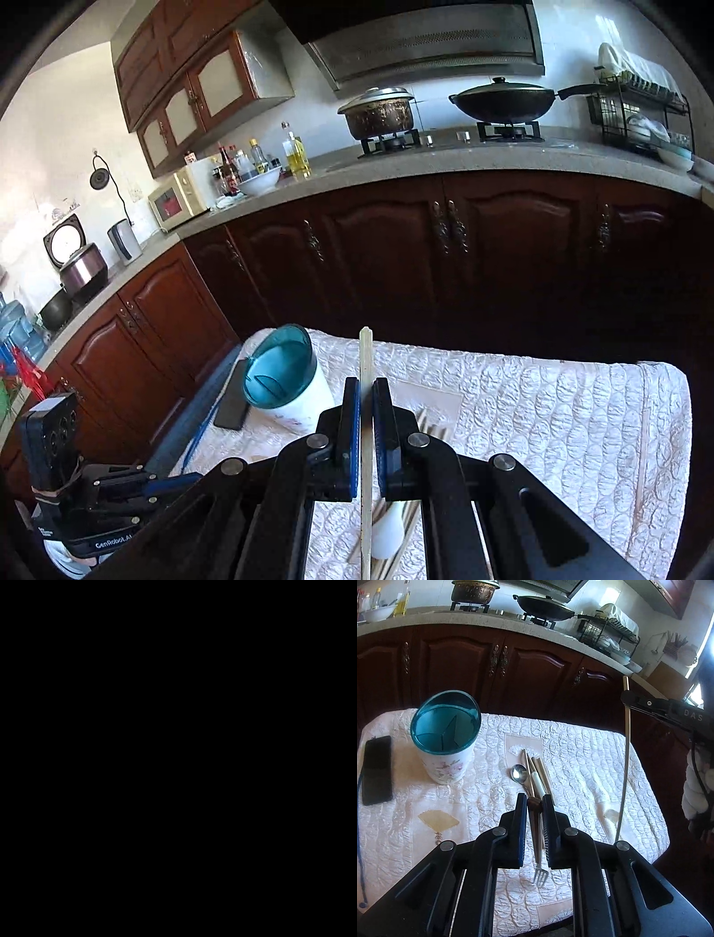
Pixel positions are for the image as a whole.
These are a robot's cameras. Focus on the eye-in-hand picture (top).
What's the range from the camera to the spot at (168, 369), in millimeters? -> 1089 mm.
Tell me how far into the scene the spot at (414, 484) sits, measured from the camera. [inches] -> 2.6 in.
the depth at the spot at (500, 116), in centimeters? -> 54.5 cm.
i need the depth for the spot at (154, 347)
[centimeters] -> 101.5 cm.
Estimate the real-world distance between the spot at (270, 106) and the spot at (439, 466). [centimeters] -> 150.2 cm.
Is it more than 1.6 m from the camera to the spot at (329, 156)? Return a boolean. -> False
